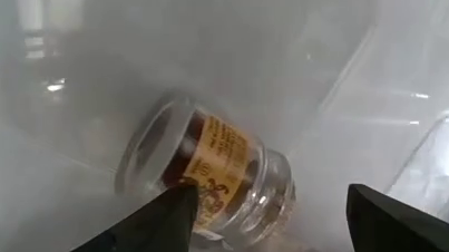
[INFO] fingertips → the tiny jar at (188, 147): 3.0 cm
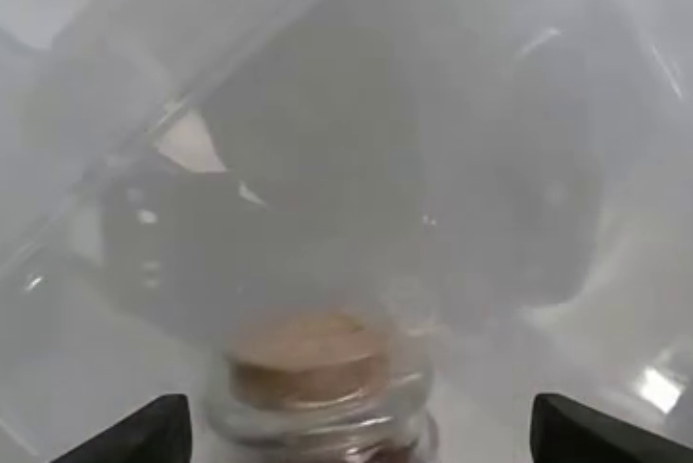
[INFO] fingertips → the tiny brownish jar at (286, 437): 1.7 cm
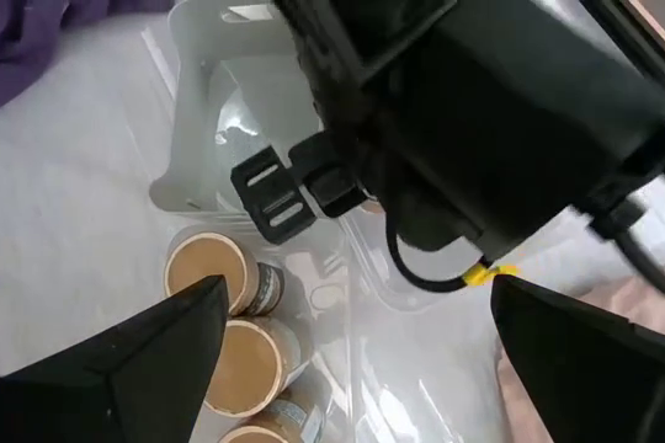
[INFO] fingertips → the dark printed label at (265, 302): 20.4 cm
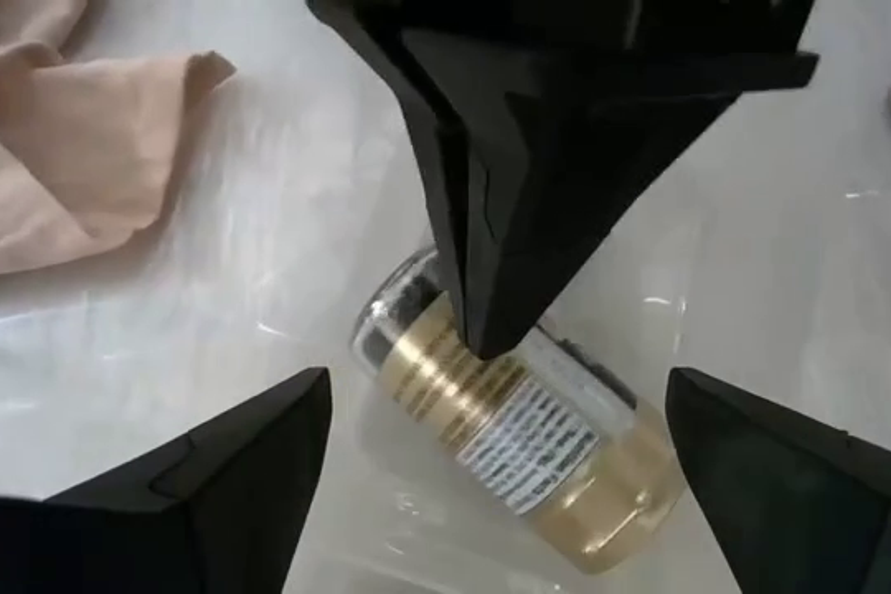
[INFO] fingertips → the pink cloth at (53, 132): 23.1 cm
